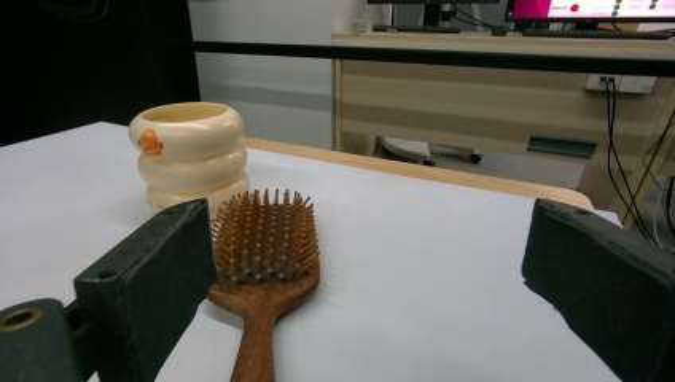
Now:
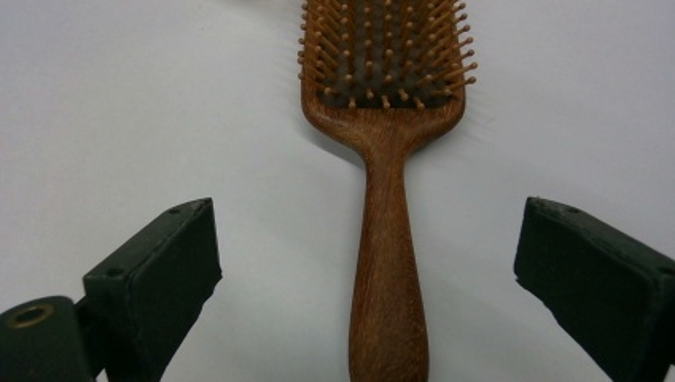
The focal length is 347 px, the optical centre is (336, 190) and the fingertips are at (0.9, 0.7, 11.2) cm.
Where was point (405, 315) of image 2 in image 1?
out of view
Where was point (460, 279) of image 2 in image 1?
out of view
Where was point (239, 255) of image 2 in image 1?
out of view
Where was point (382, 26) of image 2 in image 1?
[269, 236]
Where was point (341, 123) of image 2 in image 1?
[229, 295]
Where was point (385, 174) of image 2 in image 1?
[256, 323]
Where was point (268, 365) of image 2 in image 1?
out of view
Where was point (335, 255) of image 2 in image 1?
out of view
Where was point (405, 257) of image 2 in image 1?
[265, 378]
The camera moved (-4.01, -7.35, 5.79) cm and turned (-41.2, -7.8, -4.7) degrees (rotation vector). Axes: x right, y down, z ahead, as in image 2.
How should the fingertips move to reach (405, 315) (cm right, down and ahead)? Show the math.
Same point in image 1: out of view, so can't triangulate
Estimated depth ≈ 13.0 cm
Right of the camera = (x - centre x) · depth / focal length = (405 - 336) · 13.0 / 347 = 2.6 cm
Down from the camera = (y - centre y) · depth / focal length = (315 - 190) · 13.0 / 347 = 4.7 cm
Offset = (right, down, depth) - fingertips = (2.6, 4.7, 13.0) - (0.9, 0.7, 11.2) = (1.7, 4.0, 1.8) cm
Is that point where the fingertips would close? no
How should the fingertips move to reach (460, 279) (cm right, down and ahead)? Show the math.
Same point in image 1: out of view, so can't triangulate
Estimated depth ≈ 15.2 cm
Right of the camera = (x - centre x) · depth / focal length = (460 - 336) · 15.2 / 347 = 5.4 cm
Down from the camera = (y - centre y) · depth / focal length = (279 - 190) · 15.2 / 347 = 3.9 cm
Offset = (right, down, depth) - fingertips = (5.4, 3.9, 15.2) - (0.9, 0.7, 11.2) = (4.5, 3.2, 4.0) cm
Is that point where the fingertips would close? no
